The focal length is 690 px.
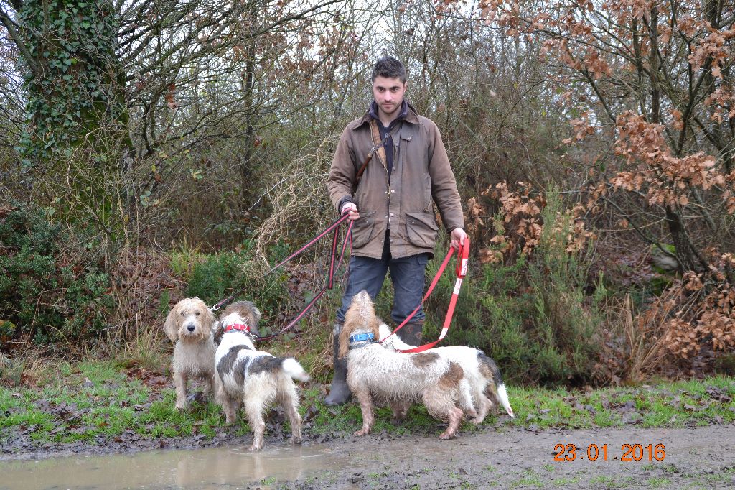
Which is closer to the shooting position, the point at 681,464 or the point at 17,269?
the point at 681,464

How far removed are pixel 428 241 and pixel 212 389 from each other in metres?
2.28

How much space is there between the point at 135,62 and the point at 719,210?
7991 millimetres

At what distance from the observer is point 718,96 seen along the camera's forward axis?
721 centimetres

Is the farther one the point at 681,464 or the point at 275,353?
the point at 275,353

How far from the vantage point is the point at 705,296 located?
8.41 m

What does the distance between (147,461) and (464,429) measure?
2.35 meters

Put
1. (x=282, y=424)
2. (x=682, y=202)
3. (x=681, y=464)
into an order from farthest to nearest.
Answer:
(x=682, y=202), (x=282, y=424), (x=681, y=464)

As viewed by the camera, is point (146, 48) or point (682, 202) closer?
point (682, 202)

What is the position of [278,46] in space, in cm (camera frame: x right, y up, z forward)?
(-138, 310, 1072)

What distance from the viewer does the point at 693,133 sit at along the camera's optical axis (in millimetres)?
8445

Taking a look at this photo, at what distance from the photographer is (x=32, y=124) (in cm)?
888

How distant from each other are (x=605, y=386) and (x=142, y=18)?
310 inches

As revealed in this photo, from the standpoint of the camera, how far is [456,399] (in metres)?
5.08

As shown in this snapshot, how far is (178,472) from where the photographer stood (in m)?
4.53

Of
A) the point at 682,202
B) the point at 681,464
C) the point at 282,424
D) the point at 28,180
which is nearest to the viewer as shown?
the point at 681,464

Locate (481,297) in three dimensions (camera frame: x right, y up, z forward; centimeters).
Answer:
(120, -55, 721)

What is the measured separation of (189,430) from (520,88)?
6526 millimetres

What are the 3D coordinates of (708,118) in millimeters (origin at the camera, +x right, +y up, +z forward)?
(4258, 1575, 8578)

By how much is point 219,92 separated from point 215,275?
10.8 feet

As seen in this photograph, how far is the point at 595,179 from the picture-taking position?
941 centimetres

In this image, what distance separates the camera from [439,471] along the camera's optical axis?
439 centimetres

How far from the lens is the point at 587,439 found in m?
5.14
